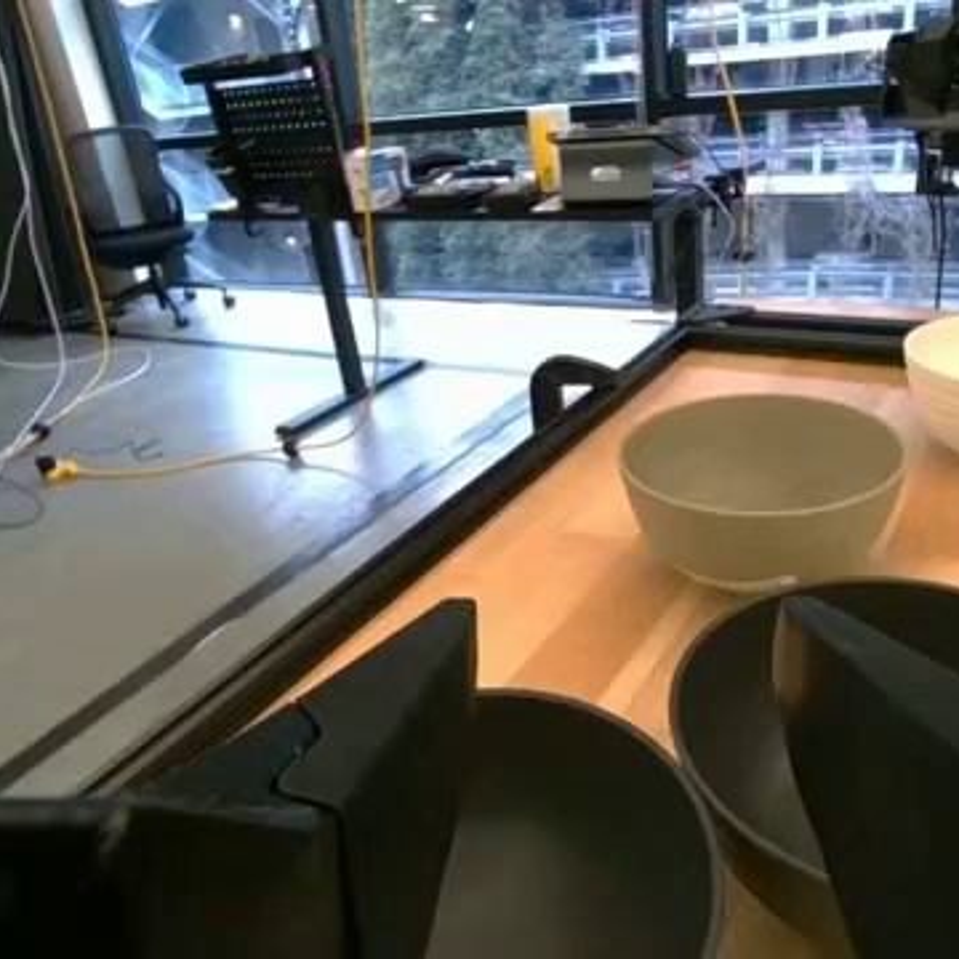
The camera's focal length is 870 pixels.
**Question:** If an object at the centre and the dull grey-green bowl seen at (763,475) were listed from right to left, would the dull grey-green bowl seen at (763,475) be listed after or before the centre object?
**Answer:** before

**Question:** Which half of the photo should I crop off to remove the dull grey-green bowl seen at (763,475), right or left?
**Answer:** right

